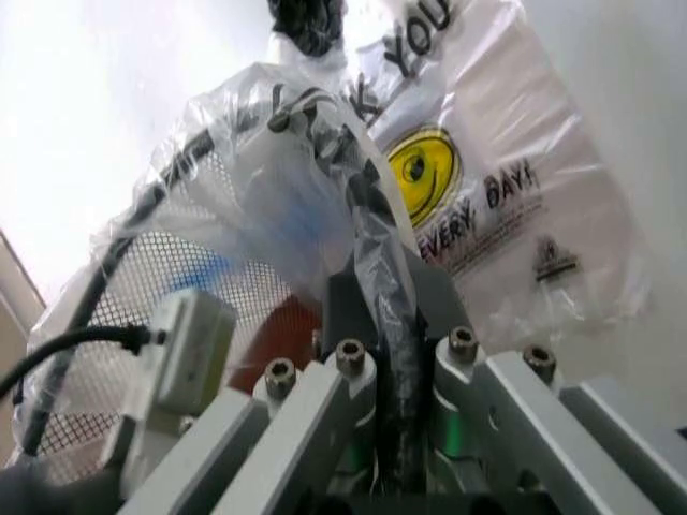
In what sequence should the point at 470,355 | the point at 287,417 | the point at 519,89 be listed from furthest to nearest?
the point at 519,89
the point at 470,355
the point at 287,417

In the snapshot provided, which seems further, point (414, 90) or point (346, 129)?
point (414, 90)

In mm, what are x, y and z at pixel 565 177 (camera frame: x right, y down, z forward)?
(186, -51, 286)

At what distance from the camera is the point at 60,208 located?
66.4cm

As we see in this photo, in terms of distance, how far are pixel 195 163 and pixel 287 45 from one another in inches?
10.18

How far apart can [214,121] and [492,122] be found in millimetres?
254

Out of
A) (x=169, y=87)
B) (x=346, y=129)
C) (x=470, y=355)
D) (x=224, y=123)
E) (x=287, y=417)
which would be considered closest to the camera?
(x=287, y=417)

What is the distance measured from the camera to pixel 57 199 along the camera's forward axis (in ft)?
2.165

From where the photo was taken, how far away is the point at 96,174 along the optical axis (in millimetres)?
600

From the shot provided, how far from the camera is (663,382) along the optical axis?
35.8 centimetres

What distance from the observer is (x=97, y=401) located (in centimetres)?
18.8

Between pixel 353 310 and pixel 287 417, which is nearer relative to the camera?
pixel 287 417

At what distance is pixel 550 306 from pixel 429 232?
0.423ft

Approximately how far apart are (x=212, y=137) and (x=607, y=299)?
33.0cm

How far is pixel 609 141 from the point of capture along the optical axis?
32.4 cm

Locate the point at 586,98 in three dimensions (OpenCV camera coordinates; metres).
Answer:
(0.231, -0.113, 0.323)

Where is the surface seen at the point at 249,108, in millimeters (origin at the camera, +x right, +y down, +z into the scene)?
(-36, -46, 141)

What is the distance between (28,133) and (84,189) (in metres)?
0.138

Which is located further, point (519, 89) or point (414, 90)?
point (414, 90)

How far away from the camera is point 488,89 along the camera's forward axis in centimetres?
29.9

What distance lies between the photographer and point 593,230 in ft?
0.946

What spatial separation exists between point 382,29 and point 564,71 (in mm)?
173

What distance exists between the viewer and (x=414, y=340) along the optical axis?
3.93 inches
